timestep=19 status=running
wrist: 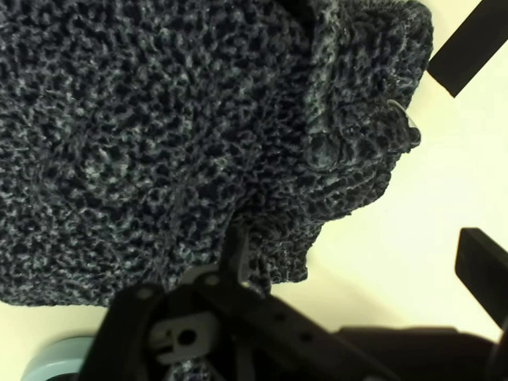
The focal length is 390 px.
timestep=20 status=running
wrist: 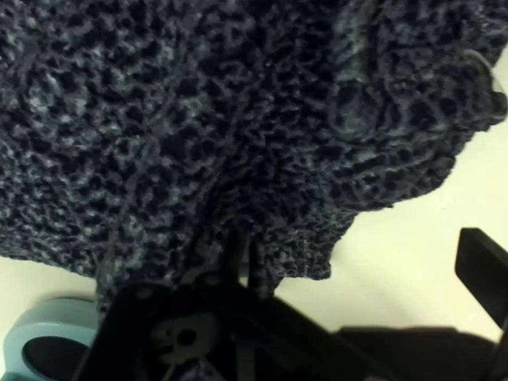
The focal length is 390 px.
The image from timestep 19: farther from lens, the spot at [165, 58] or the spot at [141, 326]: spot at [165, 58]
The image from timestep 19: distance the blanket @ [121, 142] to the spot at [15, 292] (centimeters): 19
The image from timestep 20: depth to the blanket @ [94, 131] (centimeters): 22
